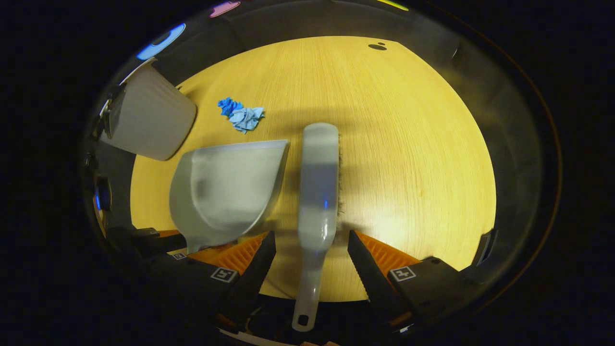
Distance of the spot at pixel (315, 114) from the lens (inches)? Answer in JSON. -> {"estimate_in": 8.0}
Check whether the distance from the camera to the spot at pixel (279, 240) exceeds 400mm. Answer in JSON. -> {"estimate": false}
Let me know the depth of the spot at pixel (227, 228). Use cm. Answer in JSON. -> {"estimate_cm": 17.8}
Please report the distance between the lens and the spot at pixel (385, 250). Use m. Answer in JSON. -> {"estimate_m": 0.101}
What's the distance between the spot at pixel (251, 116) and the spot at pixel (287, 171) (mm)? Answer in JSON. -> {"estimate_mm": 105}
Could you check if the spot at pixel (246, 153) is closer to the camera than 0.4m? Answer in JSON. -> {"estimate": true}
